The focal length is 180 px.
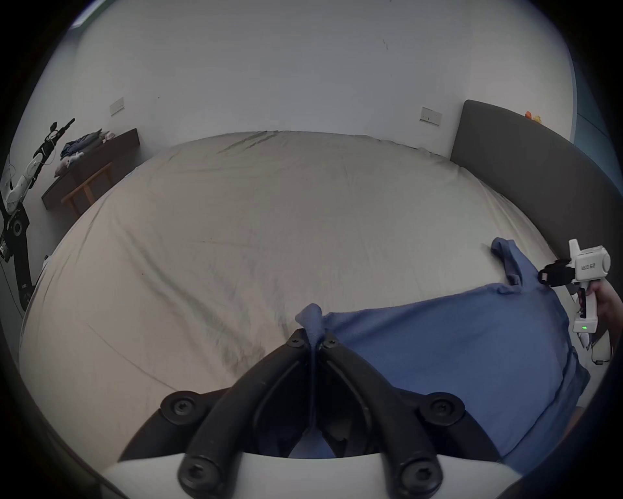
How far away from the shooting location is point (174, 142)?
2.789 feet

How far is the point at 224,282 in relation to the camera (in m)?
0.206

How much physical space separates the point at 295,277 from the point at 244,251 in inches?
3.34

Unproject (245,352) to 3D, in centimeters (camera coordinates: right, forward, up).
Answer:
(-6.3, 15.0, -9.7)

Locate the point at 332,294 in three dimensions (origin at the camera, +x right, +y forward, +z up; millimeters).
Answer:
(24, 205, -50)

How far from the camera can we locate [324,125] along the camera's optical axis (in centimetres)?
91.9

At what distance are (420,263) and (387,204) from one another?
164 millimetres

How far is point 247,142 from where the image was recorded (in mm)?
721

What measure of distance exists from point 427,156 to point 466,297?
3.228 feet

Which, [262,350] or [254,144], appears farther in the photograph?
[254,144]

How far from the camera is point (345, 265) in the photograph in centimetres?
23.8

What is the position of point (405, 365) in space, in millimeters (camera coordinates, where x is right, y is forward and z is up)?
(91, 142, -112)

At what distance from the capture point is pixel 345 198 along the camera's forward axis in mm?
367

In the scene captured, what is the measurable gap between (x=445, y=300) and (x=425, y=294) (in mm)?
28

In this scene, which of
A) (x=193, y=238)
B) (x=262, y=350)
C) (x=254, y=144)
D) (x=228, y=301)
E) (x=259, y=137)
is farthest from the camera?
(x=259, y=137)

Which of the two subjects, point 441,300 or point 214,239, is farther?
point 214,239

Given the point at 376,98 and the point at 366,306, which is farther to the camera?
the point at 376,98

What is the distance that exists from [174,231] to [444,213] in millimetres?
576

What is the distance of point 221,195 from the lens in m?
0.358

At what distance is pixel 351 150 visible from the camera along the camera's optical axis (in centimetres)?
66.6

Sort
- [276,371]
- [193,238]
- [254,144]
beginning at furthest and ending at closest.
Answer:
1. [254,144]
2. [193,238]
3. [276,371]

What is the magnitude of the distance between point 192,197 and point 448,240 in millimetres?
548

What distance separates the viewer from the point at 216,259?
231mm
